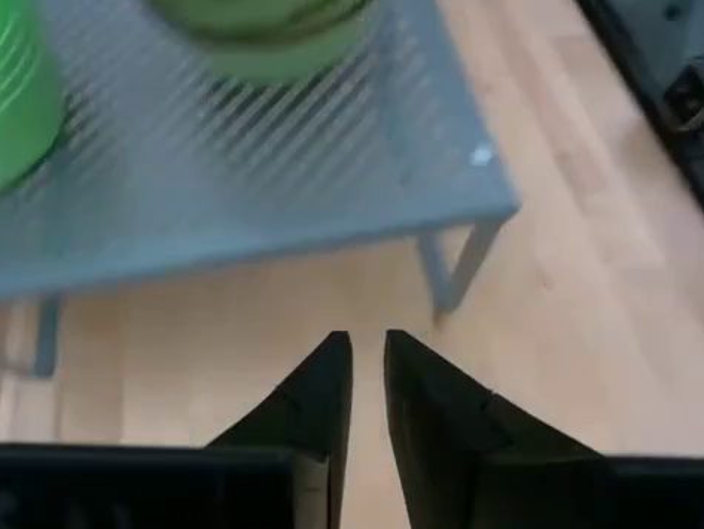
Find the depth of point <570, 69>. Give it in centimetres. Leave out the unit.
49.9
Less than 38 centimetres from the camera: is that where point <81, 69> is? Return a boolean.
true
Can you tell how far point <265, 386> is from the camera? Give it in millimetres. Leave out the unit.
351
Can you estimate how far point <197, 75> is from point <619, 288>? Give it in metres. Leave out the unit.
0.348
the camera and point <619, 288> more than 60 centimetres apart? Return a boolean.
false
